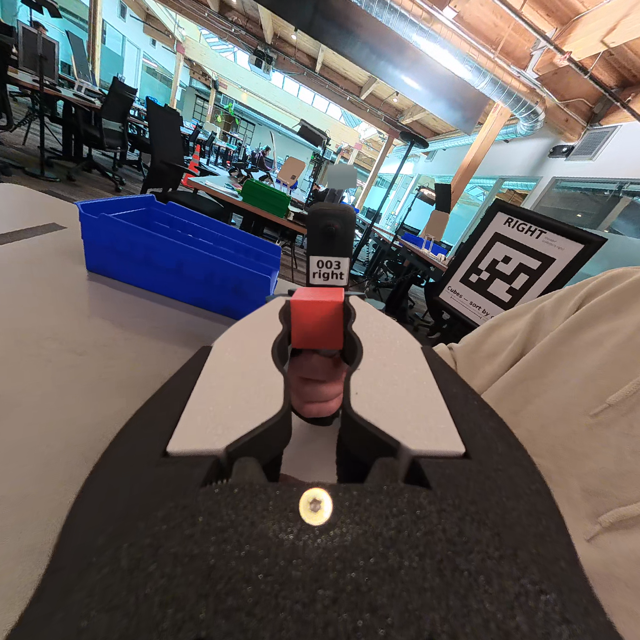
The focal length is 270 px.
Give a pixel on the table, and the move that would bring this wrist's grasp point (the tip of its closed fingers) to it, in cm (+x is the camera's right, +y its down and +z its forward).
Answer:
(69, 346), offset (-27.2, 3.8, 15.0)

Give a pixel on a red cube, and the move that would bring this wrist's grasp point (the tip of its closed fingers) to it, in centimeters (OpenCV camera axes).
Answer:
(317, 318), offset (0.0, 0.9, -1.9)

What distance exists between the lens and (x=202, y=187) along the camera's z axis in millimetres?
1560

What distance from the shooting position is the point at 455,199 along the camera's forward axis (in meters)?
3.876

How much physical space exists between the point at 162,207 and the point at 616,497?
0.783 meters

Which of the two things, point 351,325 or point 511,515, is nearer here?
point 511,515

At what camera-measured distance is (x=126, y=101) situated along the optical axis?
8.914ft

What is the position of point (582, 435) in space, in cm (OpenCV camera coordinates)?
(28.4, 12.5, 29.1)

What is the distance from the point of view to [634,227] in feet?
10.277

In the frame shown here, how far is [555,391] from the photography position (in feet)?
1.093

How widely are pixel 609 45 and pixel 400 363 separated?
429.8 cm

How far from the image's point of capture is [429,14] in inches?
112.24

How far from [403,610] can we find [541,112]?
481.8cm

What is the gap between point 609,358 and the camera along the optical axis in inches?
12.11

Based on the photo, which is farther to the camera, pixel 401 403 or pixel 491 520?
pixel 401 403

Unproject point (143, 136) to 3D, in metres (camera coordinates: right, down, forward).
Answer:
(-2.415, -2.502, 3.667)

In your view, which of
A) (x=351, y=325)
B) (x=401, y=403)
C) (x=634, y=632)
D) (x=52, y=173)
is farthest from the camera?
(x=52, y=173)

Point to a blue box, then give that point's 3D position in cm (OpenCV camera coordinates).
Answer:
[180,256], at (-21.0, -9.5, 40.3)

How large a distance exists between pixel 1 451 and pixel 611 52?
17.178 ft

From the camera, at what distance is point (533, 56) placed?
123.59 inches
